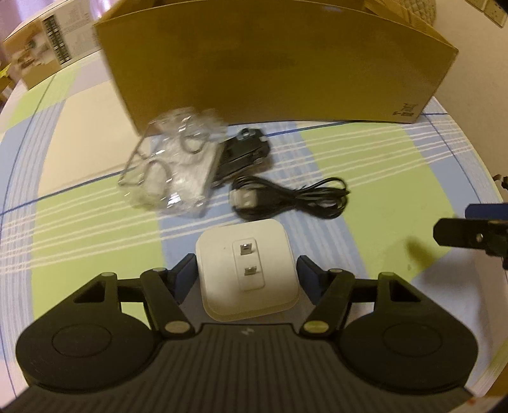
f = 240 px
Distance of the open cardboard box from the lens? Roughly is fine.
17 centimeters.

Distance of the small black toy car from the lens? Roughly is fine.
19 centimeters.

Distance of the white plug-in charger from the lens? Roughly is fine.
13 centimeters.

How much is the width of the white plug-in charger? Roughly is fine.
6 centimeters.

